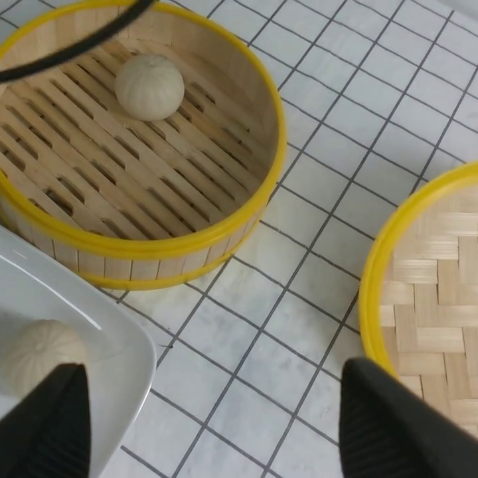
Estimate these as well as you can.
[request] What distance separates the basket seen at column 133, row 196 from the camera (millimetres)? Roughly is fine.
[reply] approx. 439 mm
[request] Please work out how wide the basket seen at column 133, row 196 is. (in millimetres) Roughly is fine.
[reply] approx. 221 mm
